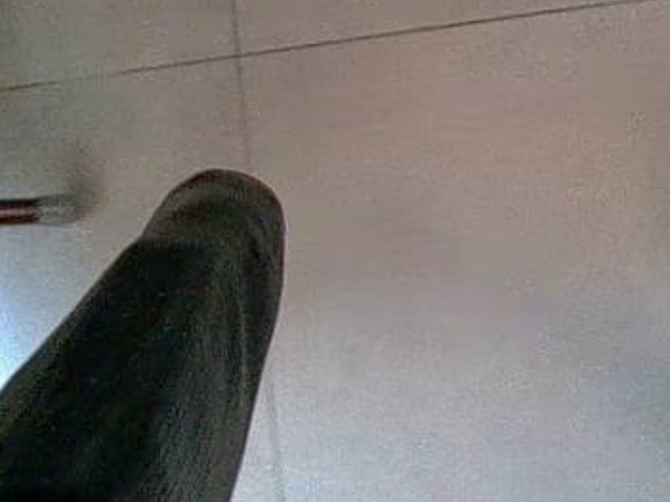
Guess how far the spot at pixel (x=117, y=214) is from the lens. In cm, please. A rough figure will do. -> Depth: 66 centimeters.
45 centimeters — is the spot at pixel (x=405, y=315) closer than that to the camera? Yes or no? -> No.
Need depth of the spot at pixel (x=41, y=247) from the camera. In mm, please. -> Maybe 682 millimeters.
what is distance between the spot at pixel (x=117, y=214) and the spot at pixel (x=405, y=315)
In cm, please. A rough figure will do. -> The distance is about 25 centimeters.
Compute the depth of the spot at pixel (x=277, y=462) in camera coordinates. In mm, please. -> I'd estimate 638 millimeters.
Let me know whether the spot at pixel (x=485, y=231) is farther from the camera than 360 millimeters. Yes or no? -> Yes.
